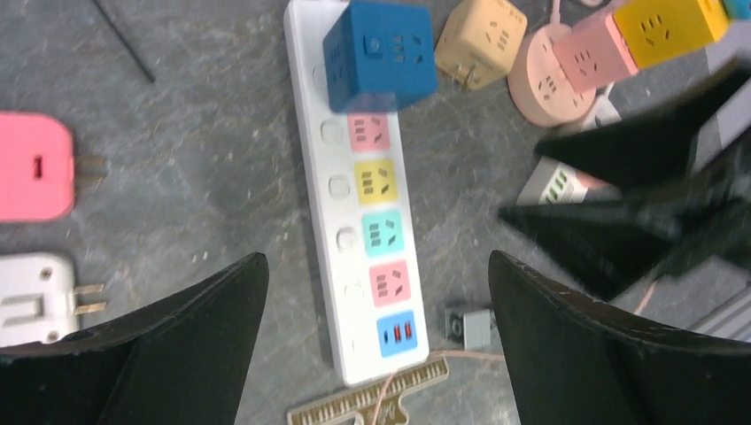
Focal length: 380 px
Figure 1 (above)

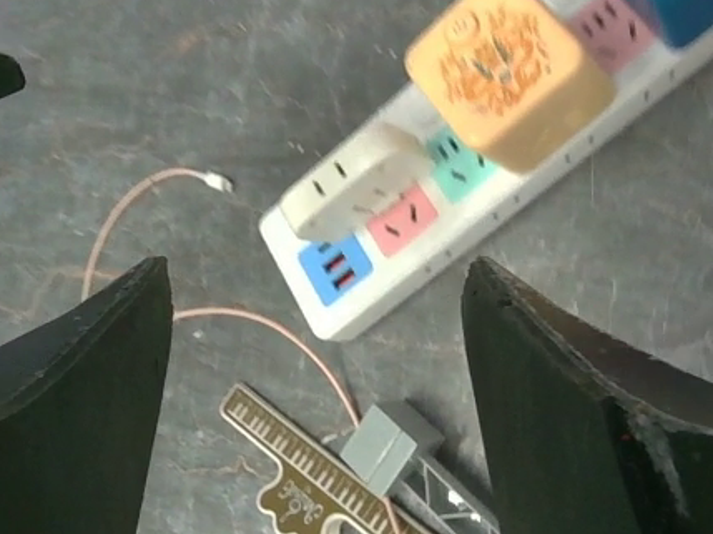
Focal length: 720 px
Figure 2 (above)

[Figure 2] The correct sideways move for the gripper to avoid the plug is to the left.
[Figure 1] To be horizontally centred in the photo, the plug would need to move left.
